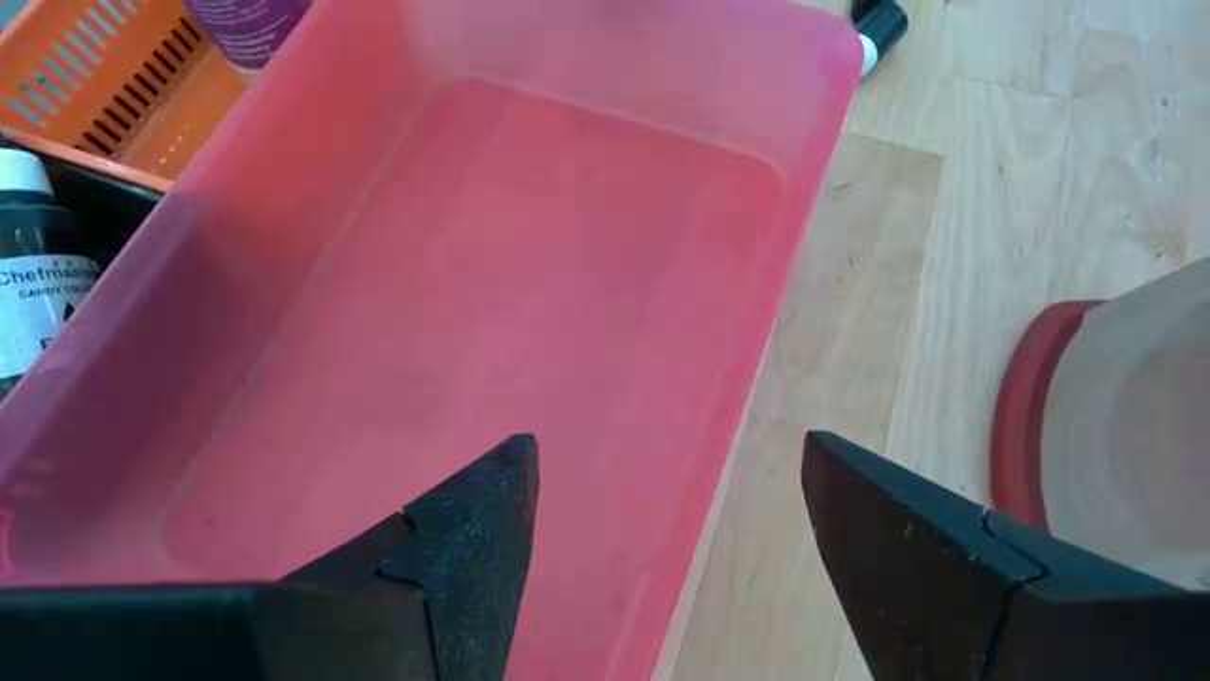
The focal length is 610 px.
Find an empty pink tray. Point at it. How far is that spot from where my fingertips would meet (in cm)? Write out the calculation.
Where the fingertips would meet: pixel (667, 454), depth ≈ 11.0 cm
Empty pink tray: pixel (475, 322), depth ≈ 23.9 cm
Ahead = object depth - fingertip depth = 23.9 - 11.0 = 12.9 cm
Right of the fingertips ≈ -6.3 cm
Down from the fingertips ≈ -2.9 cm
Straight-line distance = √(ahead² + right² + down²) = √(12.9² + (-6.3)² + (-2.9)²) = 14.6 cm
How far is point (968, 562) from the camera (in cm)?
6.3
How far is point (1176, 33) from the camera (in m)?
0.273
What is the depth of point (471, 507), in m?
0.075
